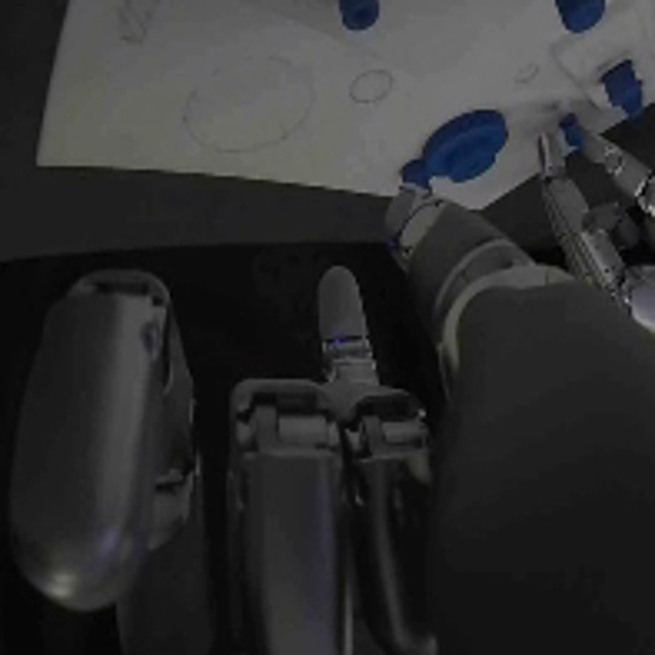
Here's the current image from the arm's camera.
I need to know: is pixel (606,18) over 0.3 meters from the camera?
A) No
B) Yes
A
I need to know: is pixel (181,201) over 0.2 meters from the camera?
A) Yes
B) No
A
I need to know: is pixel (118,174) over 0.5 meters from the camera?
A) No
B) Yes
A
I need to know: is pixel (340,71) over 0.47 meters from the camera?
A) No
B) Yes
A
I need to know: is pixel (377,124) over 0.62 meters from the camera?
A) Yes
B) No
B
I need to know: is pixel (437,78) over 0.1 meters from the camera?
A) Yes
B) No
A
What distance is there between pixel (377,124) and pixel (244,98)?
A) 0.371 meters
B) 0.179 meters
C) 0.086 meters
C
